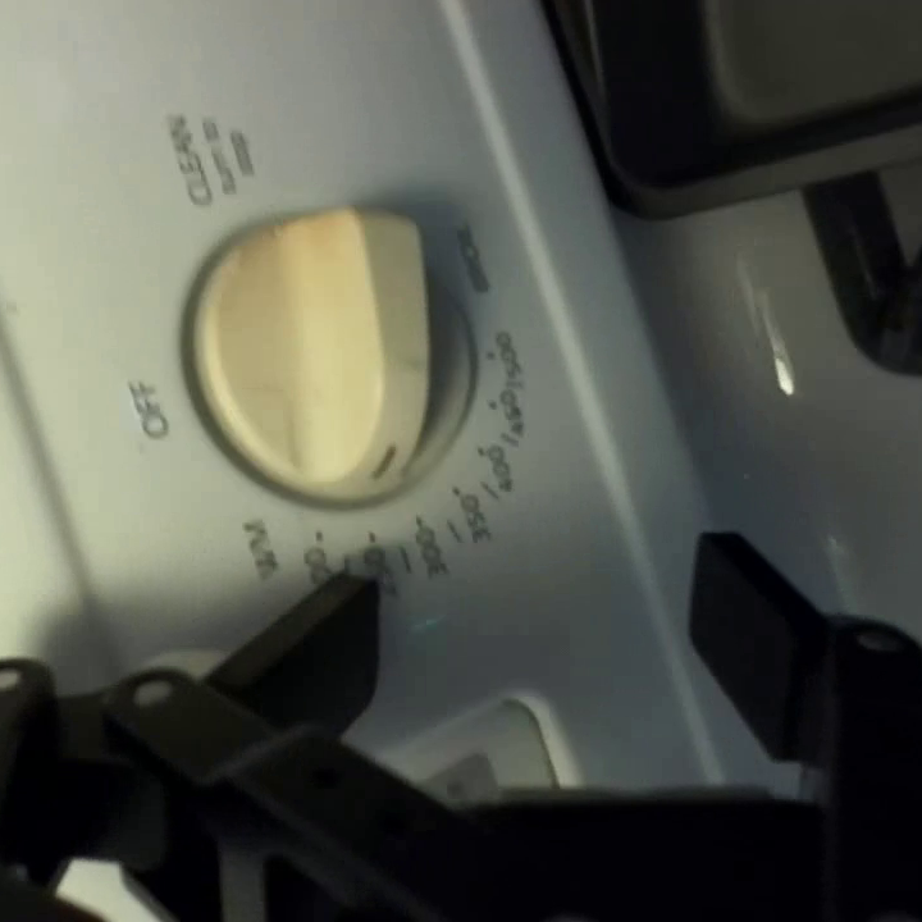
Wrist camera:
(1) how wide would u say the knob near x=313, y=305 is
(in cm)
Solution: 3.8 cm.
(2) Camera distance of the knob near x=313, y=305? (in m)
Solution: 0.149 m.
